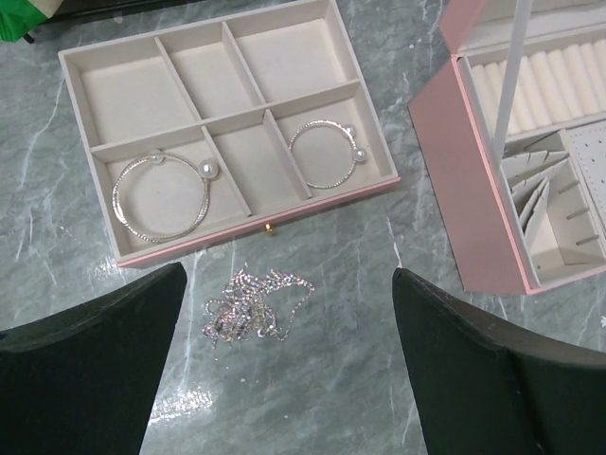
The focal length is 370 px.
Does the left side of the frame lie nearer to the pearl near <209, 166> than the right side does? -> yes
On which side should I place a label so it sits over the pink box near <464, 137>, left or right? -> right
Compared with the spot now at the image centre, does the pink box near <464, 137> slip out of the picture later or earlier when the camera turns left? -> earlier
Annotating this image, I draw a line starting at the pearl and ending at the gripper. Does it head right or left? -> right
